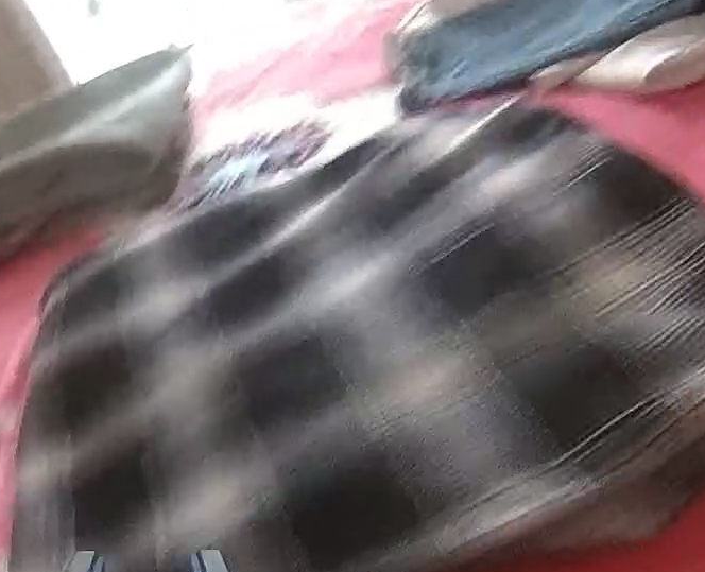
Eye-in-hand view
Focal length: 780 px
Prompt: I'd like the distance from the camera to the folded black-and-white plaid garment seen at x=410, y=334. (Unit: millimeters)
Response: 216 mm

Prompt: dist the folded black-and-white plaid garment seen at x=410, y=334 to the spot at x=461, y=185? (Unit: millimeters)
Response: 62 mm

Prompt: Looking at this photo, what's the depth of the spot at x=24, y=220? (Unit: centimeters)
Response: 48.7 cm

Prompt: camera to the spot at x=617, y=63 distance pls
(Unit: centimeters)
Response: 38.8 cm

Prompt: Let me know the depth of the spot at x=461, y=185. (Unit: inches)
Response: 10.0 in

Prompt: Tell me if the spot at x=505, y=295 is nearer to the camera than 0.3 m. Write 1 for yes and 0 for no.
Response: 1

